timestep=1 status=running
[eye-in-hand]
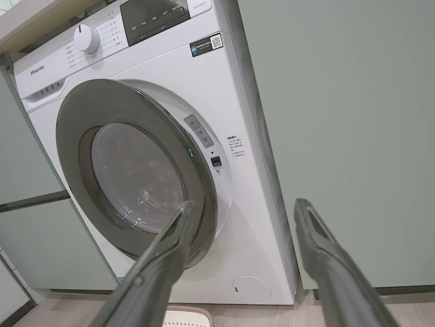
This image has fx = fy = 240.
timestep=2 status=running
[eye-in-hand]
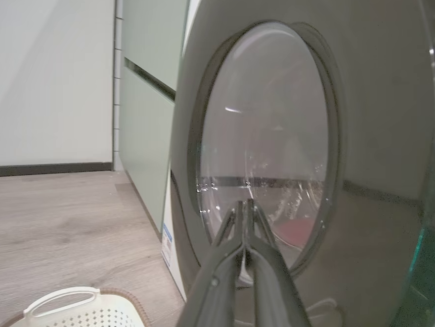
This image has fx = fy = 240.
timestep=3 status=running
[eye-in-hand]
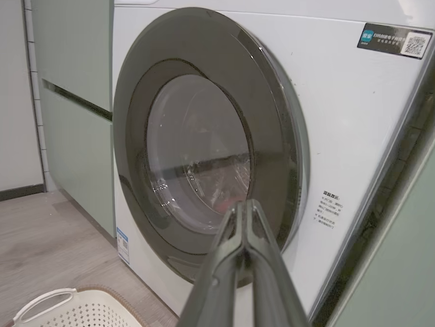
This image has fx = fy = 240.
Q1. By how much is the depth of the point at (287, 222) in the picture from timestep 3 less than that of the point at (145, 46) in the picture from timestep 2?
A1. 336 millimetres.

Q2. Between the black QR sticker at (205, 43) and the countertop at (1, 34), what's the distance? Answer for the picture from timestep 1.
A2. Approximately 526 millimetres.

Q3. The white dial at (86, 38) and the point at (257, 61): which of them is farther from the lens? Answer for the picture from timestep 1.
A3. The white dial at (86, 38).

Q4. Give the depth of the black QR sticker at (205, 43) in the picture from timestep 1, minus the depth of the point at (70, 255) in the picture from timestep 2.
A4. -248 millimetres.

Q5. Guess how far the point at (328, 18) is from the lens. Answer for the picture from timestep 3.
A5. Approximately 279 millimetres.

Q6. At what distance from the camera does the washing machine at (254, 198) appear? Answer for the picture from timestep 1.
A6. Approximately 562 millimetres.

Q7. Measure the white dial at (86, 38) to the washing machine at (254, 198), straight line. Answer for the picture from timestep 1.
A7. Approximately 506 millimetres.

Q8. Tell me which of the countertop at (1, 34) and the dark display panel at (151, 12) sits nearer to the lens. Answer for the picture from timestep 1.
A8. The dark display panel.

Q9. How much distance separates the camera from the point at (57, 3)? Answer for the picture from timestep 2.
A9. Approximately 828 millimetres.

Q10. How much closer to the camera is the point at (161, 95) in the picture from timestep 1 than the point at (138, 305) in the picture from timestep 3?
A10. 158 millimetres.

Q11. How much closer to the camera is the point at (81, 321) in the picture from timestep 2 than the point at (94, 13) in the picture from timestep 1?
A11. 83 millimetres.

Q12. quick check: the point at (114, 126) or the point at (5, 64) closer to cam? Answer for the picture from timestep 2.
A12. The point at (5, 64).

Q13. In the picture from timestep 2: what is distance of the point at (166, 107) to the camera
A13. Approximately 593 millimetres.

